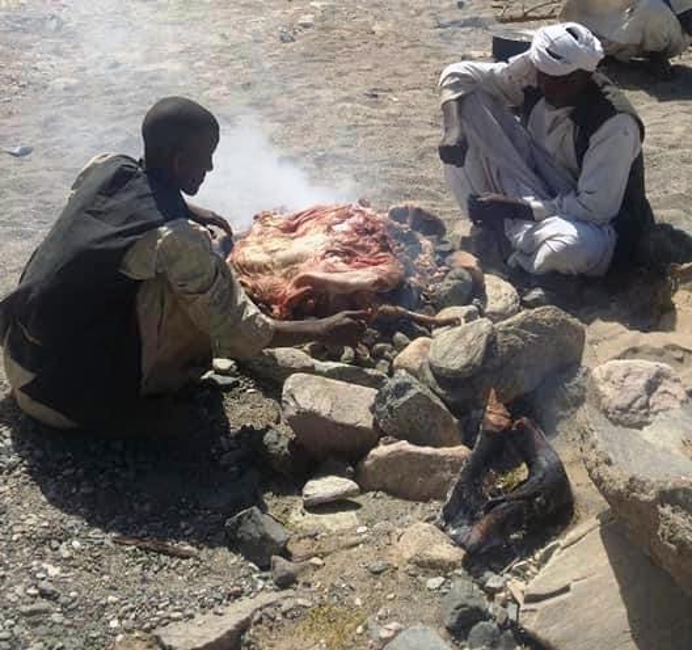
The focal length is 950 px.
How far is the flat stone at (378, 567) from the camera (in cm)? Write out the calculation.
Edges: (369, 572), (389, 562)
Physical size ≈ 7.8 cm
Size in the image = √((389 - 369)² + (572 - 562)²) = 22 px
Depth = focal length · physical size / size in the image = 950 · 7.8 / 22 = 336.8 cm
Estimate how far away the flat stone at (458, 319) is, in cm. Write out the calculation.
Edges: (432, 330), (479, 311)
Physical size ≈ 24.8 cm
Size in the image = √((479 - 432)² + (330 - 311)²) = 51 px
Depth = focal length · physical size / size in the image = 950 · 24.8 / 51 = 462.0 cm
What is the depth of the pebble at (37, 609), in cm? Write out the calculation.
Edges: (19, 612), (51, 606)
Physical size ≈ 10.4 cm
Size in the image = √((51 - 19)² + (612 - 606)²) = 33 px
Depth = focal length · physical size / size in the image = 950 · 10.4 / 33 = 299.4 cm
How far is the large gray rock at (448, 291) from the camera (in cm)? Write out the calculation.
Edges: (430, 290), (474, 290)
Physical size ≈ 22.3 cm
Size in the image = 474 - 430 = 44 px
Depth = focal length · physical size / size in the image = 950 · 22.3 / 44 = 481.5 cm
